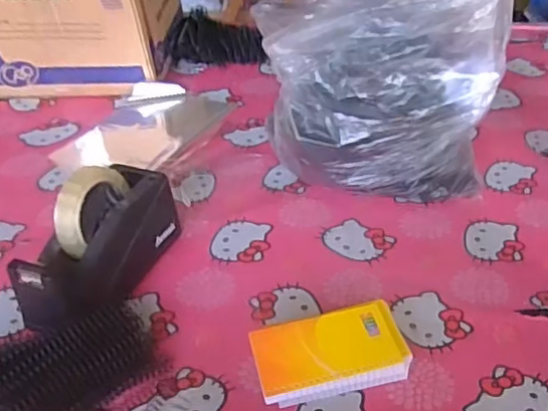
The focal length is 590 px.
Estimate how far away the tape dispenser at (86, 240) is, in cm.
64.8
